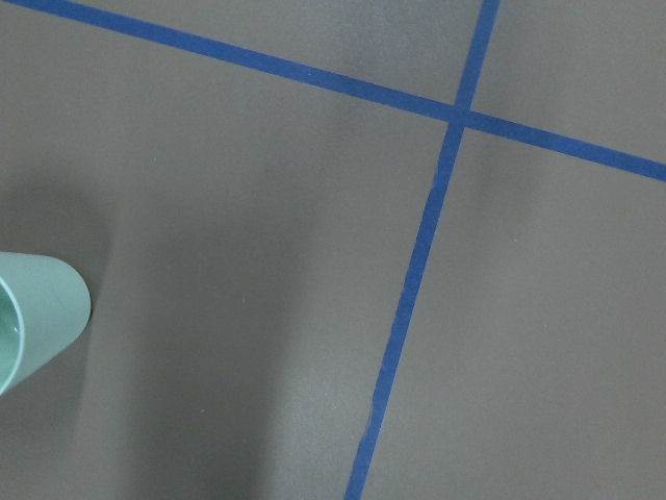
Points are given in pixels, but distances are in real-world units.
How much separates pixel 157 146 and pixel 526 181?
221mm

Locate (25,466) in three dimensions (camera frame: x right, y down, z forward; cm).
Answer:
(-19.1, 13.6, 29.7)

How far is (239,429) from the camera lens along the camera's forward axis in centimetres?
29.6

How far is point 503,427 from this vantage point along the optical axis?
11.71 inches

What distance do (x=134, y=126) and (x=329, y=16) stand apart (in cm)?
13.2

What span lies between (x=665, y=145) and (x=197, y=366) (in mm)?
313

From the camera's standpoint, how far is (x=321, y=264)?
0.954 ft

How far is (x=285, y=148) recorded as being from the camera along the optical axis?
0.287 meters

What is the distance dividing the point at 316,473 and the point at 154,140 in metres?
0.226

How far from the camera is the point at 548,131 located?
28.7cm

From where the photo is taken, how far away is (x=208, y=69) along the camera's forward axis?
0.284m

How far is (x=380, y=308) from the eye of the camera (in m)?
0.293

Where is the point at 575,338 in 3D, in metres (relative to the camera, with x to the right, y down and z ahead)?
(0.149, 0.055, 0.294)

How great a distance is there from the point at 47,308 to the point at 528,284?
10.40 inches

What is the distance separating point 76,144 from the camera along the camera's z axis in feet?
0.937

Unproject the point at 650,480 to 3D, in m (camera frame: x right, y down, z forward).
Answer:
(0.200, 0.146, 0.300)

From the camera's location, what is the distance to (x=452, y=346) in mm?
294

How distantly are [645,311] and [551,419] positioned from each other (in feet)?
0.288
